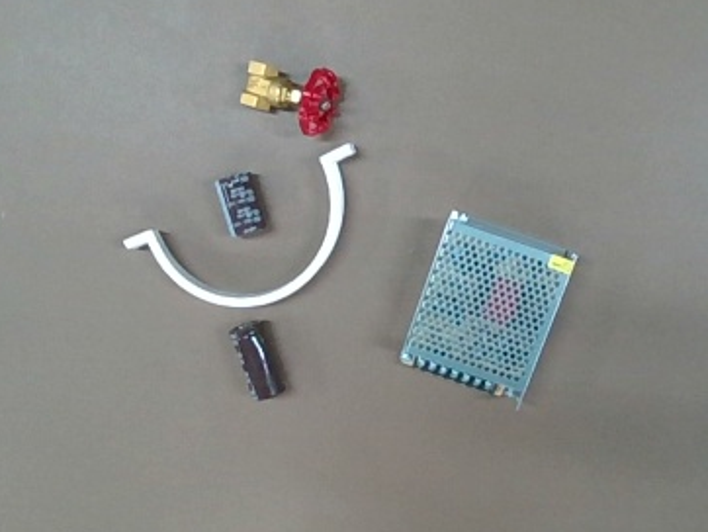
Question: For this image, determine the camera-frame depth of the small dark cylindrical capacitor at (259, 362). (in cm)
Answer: About 61.4 cm.

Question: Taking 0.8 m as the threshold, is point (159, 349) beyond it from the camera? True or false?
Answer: false

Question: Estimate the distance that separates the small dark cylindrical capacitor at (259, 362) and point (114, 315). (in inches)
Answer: Looks like 5.3 in.

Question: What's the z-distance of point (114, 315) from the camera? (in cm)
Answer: It's 64.3 cm away.

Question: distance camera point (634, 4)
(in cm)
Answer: That's 57.8 cm.

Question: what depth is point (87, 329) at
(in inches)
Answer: Roughly 25.4 in from the viewpoint.

